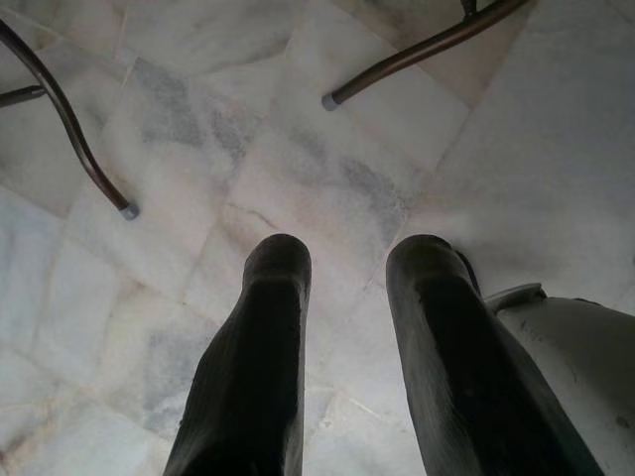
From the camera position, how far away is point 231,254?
27.53 inches

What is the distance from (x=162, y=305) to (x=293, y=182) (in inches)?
12.63

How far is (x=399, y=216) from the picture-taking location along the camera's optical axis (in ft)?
2.10

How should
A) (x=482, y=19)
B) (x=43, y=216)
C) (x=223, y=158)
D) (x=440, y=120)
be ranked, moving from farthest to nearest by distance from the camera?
(x=43, y=216) → (x=223, y=158) → (x=440, y=120) → (x=482, y=19)

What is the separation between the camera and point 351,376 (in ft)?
2.21

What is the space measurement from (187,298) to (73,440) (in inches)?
14.75

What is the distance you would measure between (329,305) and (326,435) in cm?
21.9

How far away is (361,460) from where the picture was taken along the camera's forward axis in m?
0.68

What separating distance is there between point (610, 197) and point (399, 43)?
0.38m

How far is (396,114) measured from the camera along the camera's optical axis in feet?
2.08

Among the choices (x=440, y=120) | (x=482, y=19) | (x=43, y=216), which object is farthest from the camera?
(x=43, y=216)

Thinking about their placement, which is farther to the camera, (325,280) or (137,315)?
(137,315)

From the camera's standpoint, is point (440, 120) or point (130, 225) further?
point (130, 225)

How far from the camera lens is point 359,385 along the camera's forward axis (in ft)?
2.20

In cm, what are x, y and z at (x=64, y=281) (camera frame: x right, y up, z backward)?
(-47.8, -8.0, -77.6)

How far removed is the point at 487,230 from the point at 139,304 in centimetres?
60.1

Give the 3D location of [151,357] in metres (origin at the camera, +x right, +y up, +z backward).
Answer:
(-0.303, -0.215, -0.745)

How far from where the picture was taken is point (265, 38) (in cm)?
67.5

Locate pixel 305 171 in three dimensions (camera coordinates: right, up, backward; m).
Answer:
(-0.024, 0.108, -0.667)

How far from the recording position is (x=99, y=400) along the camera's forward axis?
774 millimetres

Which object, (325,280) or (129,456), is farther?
(129,456)

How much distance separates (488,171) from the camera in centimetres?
61.2

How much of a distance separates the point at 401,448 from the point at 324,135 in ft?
1.70
